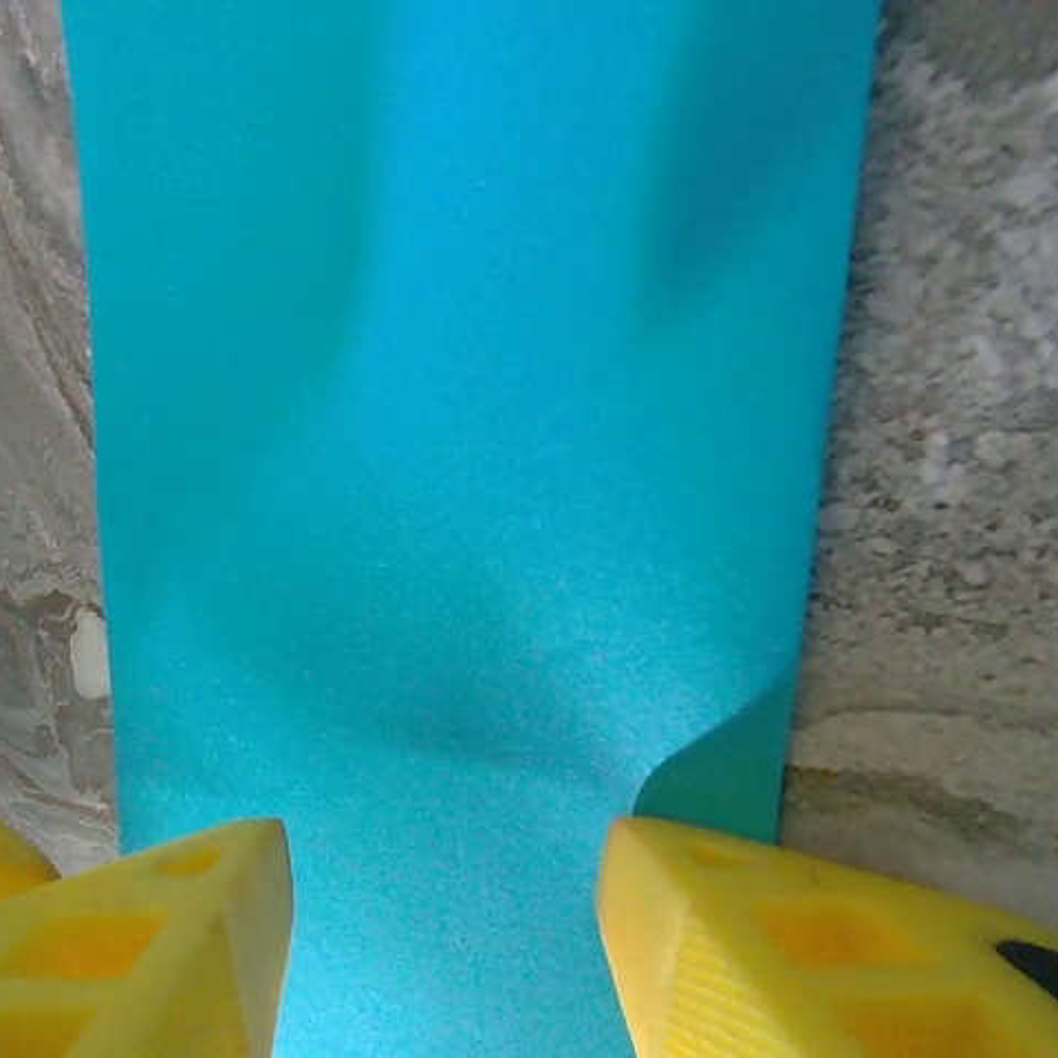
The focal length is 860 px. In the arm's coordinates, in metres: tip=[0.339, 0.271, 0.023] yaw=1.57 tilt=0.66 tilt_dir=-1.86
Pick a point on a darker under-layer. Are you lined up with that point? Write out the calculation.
Darker under-layer: at (730, 765)
Where the gripper would land if lowered vertically: (506, 817)
Offset right in the image ≈ 0.025 m
Offset up in the image ≈ 0.015 m
Image right, in the arm's axes = (cos(yaw), sin(yaw)) = (cos(1.57), sin(1.57)) = (0.001, 1.000)
Image up, in the arm's axes = (-sin(yaw), cos(yaw)) = (-1.000, 0.001)
Move = offset right * image right + offset up * image up = 0.025 * (0.001, 1.000) + 0.015 * (-1.000, 0.001) = (-0.015, 0.025) m
New position = tip + move = (0.339, 0.271) + (-0.015, 0.025) = (0.324, 0.296) m
Length of the move = sqrt((-0.015)^2 + 0.025^2) = 0.029 m
Lined up (within 0.02 m)? 0.029 >= 0.02, so no
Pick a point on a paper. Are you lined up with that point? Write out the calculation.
Paper: at (450, 397)
Where the gripper would land if lowered vertically: (506, 817)
Offset right in the image ≈ -0.006 m
Offset up in the image ≈ 0.048 m
Image right, in the arm's axes = (cos(yaw), sin(yaw)) = (cos(1.57), sin(1.57)) = (0.001, 1.000)
Image up, in the arm's axes = (-sin(yaw), cos(yaw)) = (-1.000, 0.001)
Move = offset right * image right + offset up * image up = -0.006 * (0.001, 1.000) + 0.048 * (-1.000, 0.001) = (-0.048, -0.006) m
New position = tip + move = (0.339, 0.271) + (-0.048, -0.006) = (0.291, 0.265) m
Length of the move = sqrt((-0.048)^2 + (-0.006)^2) = 0.048 m
Lined up (within 0.02 m)? 0.048 >= 0.02, so no
